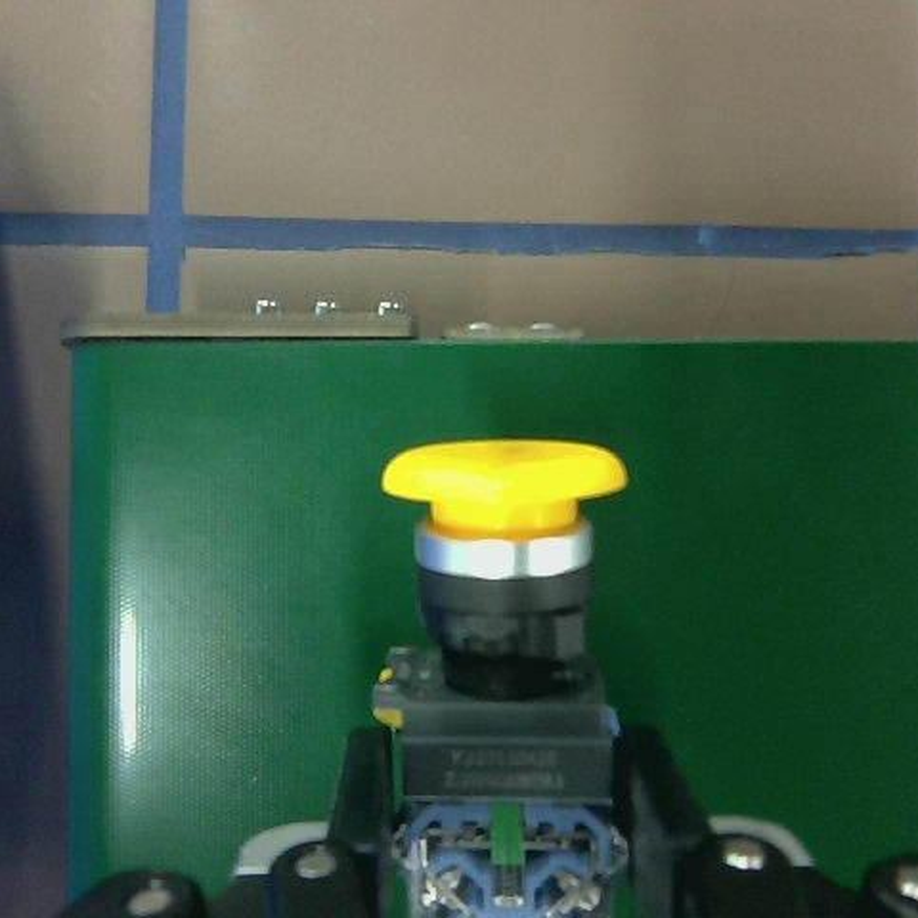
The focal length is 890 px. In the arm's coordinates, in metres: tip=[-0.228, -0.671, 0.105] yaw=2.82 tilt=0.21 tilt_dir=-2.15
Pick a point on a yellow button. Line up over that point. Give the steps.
Yellow button: at (488, 488)
Going straight down, the gripper lands at: (500, 780)
Error right in the picture ~ -0.003 m
Error up in the picture ~ 0.052 m
Picture right, in the arm's axes = (cos(yaw), sin(yaw)) = (cos(2.82), sin(2.82)) = (-0.949, 0.316)
Picture up, in the arm's axes = (-sin(yaw), cos(yaw)) = (-0.316, -0.949)
Move = error right * picture right + error up * picture up = -0.003 * (-0.949, 0.316) + 0.052 * (-0.316, -0.949) = (-0.014, -0.050) m
Target = tip + move = (-0.228, -0.671) + (-0.014, -0.050) = (-0.242, -0.721) m
Length of the move = sqrt((-0.014)**2 + (-0.050)**2) = 0.052 m
Lined up to begin with (within 0.02 m)? 0.052 >= 0.02, so no
